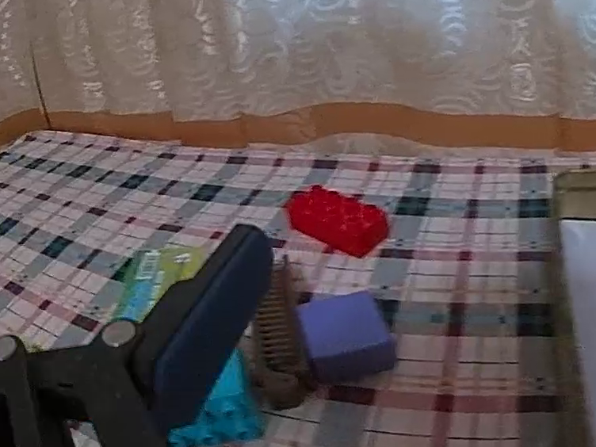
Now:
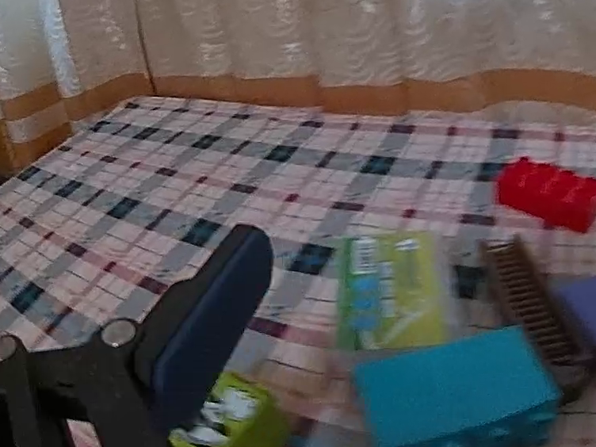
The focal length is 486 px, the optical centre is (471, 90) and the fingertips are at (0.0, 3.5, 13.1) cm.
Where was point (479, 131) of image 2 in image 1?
[302, 162]
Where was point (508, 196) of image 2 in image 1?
[298, 222]
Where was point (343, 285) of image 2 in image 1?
[125, 288]
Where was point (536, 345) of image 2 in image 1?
[258, 353]
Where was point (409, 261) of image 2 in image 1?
[178, 271]
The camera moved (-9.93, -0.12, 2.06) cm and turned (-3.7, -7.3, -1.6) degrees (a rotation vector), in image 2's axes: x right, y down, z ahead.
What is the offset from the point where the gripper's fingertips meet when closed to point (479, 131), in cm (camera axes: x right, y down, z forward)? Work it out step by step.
Match in image 1: (302, 162)
Lens distortion: too large to triangulate
Estimated depth: about 38.7 cm
Right of the camera = (x - centre x) * depth / focal length = (479 - 471) * 38.7 / 486 = 0.6 cm
Down from the camera = (y - centre y) * depth / focal length = (131 - 90) * 38.7 / 486 = 3.3 cm
Offset = (right, down, depth) - fingertips = (0.6, 3.3, 38.7) - (0.0, 3.5, 13.1) = (0.6, -0.2, 25.6) cm
Is that point where the fingertips would close? no
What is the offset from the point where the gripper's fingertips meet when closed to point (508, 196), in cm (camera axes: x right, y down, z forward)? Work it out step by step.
Match in image 1: (298, 222)
Lens distortion: too large to triangulate
Estimated depth: about 29.2 cm
Right of the camera: about 2.3 cm
Down from the camera: about 6.5 cm
Offset = (right, down, depth) - fingertips = (2.3, 6.5, 29.2) - (0.0, 3.5, 13.1) = (2.3, 3.0, 16.1) cm
Is that point where the fingertips would close? no
